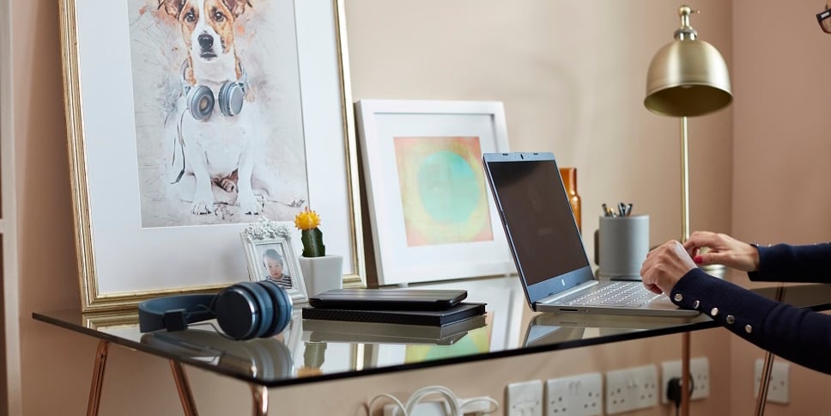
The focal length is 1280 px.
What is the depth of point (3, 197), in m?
1.791
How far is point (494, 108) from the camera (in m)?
2.290
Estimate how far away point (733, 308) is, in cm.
166.9
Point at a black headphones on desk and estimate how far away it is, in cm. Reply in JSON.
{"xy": [224, 308], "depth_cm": 154.8}
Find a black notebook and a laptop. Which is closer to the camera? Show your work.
Black notebook: pixel (397, 315), depth ≈ 164.2 cm
Laptop: pixel (558, 243), depth ≈ 198.4 cm
Compare the depths: 164.2 < 198.4
Closer to the camera: black notebook
